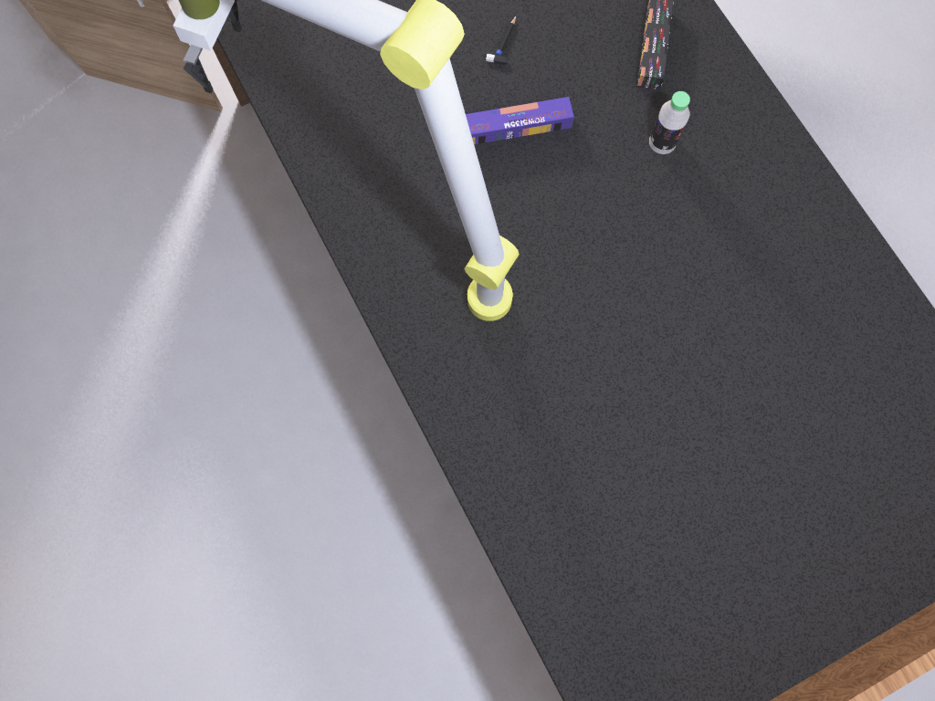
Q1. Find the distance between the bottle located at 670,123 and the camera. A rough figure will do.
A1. Approx. 1.5m

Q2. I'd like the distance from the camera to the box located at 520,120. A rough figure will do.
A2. Approx. 1.5m

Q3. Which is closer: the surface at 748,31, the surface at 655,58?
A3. The surface at 655,58

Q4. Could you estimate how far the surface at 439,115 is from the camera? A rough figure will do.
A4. Approx. 0.9m

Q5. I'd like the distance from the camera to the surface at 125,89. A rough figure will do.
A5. Approx. 2.4m

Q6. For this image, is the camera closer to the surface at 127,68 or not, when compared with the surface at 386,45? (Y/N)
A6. N

